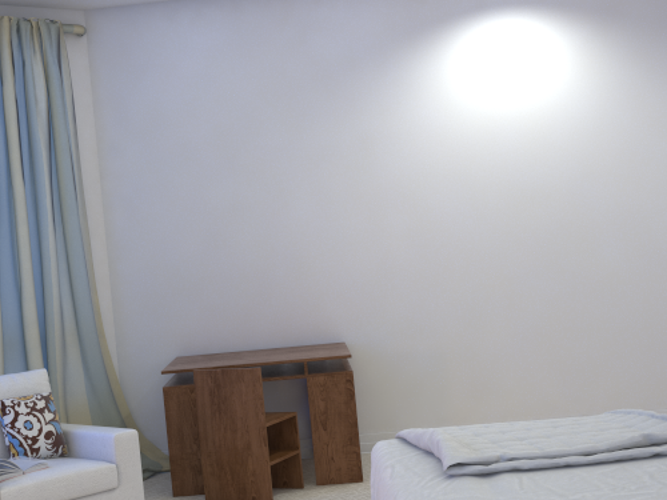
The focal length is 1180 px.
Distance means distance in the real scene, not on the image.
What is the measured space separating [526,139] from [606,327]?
1.07 m

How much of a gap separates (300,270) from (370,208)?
0.49 meters

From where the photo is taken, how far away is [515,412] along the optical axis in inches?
250

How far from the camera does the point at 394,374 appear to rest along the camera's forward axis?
6325mm

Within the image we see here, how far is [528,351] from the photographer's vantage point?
20.8ft

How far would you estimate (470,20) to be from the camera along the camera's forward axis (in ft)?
20.8

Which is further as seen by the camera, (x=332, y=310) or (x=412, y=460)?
(x=332, y=310)

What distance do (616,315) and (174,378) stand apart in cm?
234

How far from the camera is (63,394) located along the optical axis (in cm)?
587

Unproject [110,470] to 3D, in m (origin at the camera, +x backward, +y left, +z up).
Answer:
(-4.59, 0.88, -0.87)

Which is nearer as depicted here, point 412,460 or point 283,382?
point 412,460

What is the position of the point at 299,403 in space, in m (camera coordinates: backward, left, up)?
(-6.31, 0.18, -0.82)

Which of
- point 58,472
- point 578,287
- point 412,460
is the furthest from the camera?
point 578,287

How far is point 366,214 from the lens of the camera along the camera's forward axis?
632cm

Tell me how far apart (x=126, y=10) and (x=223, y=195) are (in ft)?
3.69

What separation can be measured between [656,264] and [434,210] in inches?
46.6

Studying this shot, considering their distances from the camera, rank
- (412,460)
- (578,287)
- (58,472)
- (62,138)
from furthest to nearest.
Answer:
(578,287), (62,138), (58,472), (412,460)

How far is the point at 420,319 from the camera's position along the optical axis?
6.33 m

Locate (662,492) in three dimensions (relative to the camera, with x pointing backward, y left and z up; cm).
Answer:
(-263, -70, -52)

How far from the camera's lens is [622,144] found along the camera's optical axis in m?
6.36

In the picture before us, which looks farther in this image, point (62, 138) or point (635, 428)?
point (62, 138)

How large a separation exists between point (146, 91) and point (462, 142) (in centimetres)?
170

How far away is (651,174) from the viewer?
637cm
